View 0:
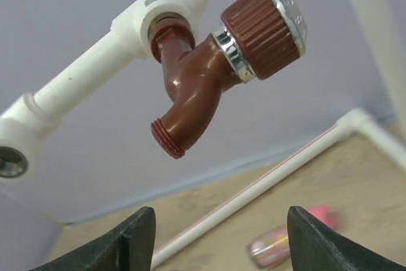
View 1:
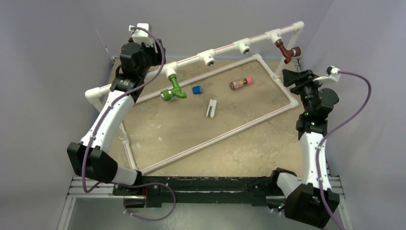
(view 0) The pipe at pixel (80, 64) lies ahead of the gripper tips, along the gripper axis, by fourteen centimetres.
